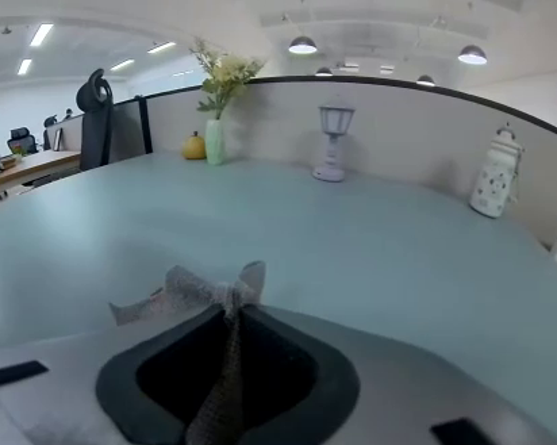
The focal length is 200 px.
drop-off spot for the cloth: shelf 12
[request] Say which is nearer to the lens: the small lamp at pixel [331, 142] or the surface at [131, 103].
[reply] The small lamp at pixel [331, 142] is the nearer one.
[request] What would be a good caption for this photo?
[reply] A gripper holds a grey cloth over a pale blue-green table in an office.
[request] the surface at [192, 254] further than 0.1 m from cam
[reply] Yep.
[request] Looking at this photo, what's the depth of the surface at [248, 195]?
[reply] Its depth is about 0.368 m.
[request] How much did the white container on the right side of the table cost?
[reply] Can't tell from the photo
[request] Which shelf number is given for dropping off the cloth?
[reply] The cloth should go on shelf 12.
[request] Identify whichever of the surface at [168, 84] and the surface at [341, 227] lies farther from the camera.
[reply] The more distant is the surface at [168, 84].
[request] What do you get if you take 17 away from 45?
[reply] 28
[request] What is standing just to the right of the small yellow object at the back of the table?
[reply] A vase of flowers
